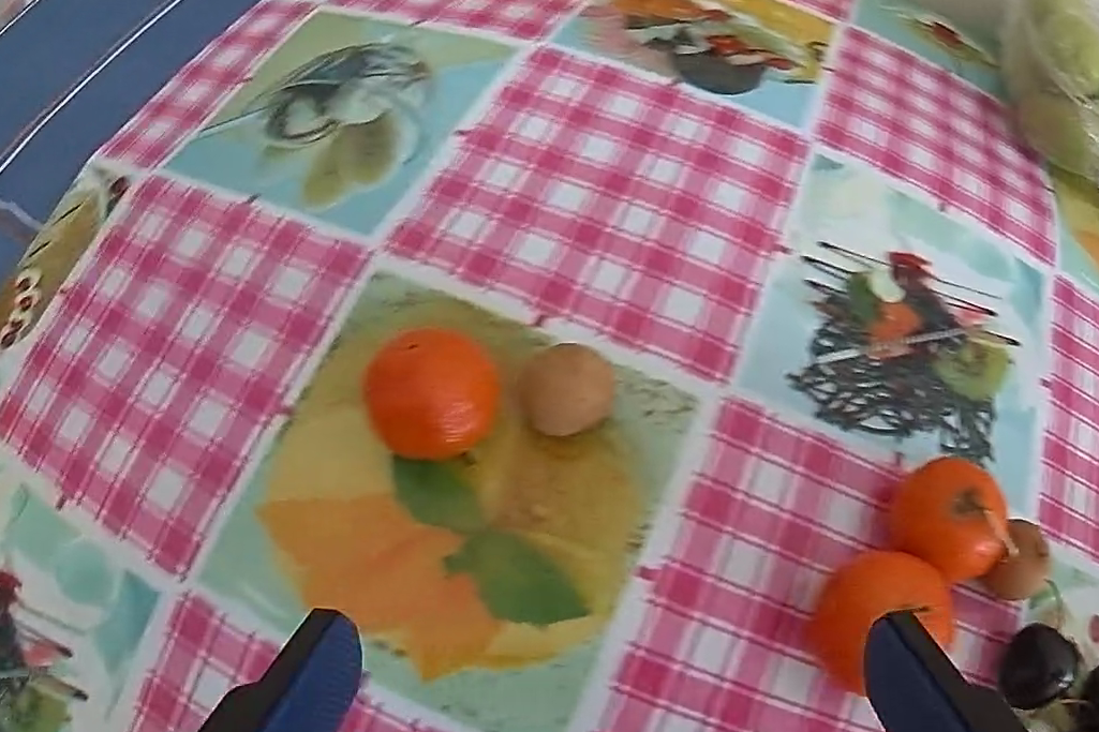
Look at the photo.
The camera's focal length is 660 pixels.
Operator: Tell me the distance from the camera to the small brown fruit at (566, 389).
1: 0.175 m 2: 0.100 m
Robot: 1
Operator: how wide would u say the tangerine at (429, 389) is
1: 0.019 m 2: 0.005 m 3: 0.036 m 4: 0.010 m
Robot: 3
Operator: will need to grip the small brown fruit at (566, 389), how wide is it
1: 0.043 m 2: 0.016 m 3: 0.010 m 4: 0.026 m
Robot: 4
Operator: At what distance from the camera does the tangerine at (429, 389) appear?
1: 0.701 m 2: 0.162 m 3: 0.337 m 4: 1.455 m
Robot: 2
